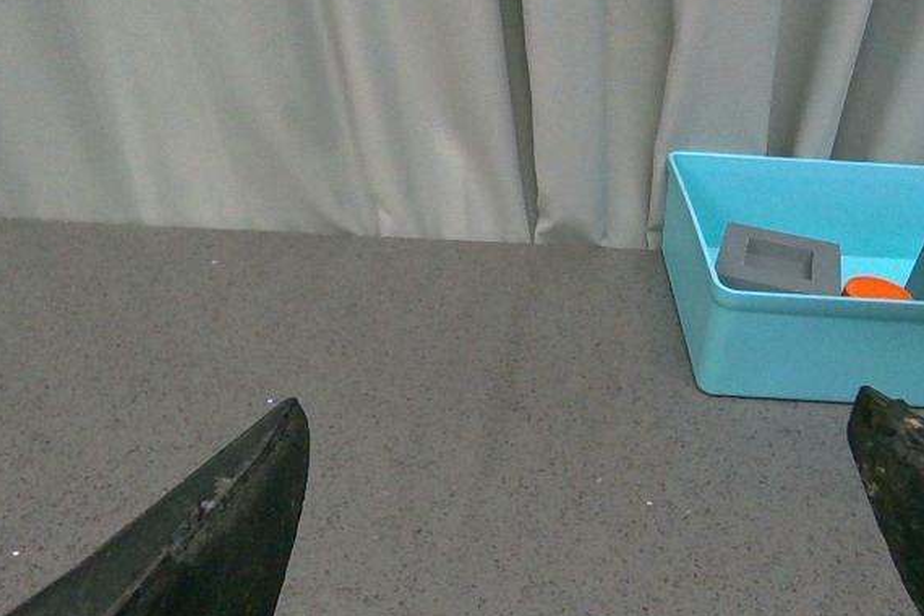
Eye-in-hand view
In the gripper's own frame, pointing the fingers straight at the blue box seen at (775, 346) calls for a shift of 17.7cm to the right and 19.1cm down.
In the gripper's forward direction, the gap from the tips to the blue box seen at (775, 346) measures 29.6cm.
